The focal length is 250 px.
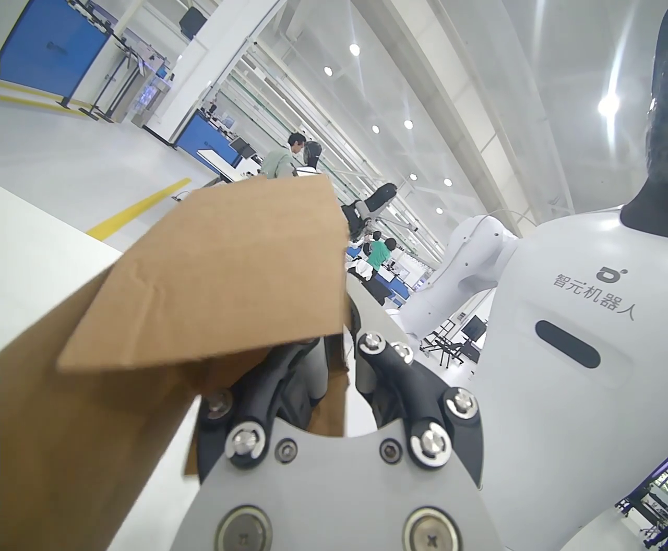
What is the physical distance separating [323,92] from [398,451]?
7.354 m

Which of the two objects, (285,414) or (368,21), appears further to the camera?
(368,21)

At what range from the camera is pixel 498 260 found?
0.435 m

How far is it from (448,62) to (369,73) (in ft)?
5.458

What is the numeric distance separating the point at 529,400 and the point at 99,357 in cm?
37.6

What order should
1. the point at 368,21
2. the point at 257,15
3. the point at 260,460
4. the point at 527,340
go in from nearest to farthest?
1. the point at 260,460
2. the point at 527,340
3. the point at 257,15
4. the point at 368,21

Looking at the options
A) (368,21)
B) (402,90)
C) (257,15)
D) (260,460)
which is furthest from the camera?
(402,90)

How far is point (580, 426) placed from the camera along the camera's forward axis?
0.226 m

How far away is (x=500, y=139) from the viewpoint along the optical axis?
5.249m

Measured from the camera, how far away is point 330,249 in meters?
0.106

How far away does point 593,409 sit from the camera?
219 millimetres

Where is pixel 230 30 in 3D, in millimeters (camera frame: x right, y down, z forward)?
(-1937, -4276, 4041)

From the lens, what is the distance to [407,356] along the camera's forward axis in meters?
0.091

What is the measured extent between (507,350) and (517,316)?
46 millimetres

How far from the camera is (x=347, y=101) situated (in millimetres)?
5958

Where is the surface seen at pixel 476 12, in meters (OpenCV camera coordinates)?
(2.079, -4.043, 3.440)

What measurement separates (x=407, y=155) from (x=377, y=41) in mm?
2487

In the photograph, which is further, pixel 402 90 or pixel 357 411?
pixel 402 90

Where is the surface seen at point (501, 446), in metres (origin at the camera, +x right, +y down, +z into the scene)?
(0.195, 0.209, 0.289)

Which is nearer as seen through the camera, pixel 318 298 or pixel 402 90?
pixel 318 298

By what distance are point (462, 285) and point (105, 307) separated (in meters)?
0.519

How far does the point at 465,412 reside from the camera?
7.5cm

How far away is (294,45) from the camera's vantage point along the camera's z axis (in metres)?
5.403
